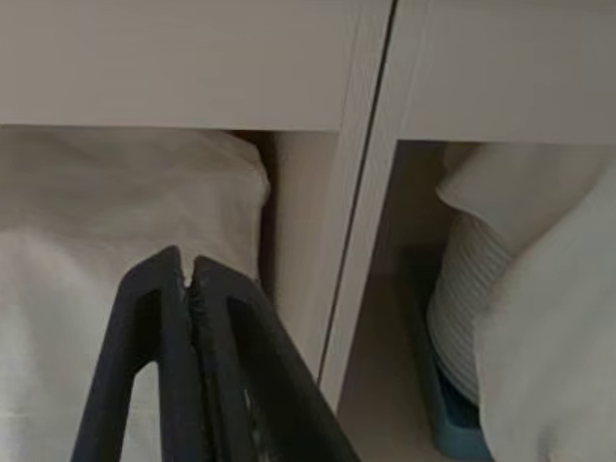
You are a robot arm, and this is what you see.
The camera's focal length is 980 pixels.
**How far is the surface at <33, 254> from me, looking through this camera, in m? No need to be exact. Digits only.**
0.75

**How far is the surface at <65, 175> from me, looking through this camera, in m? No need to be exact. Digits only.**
0.81

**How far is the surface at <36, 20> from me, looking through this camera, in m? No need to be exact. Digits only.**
0.51

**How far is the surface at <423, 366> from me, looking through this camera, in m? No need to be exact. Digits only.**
0.97

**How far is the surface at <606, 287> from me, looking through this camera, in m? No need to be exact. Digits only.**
0.80

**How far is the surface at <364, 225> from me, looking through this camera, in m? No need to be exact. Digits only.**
0.62

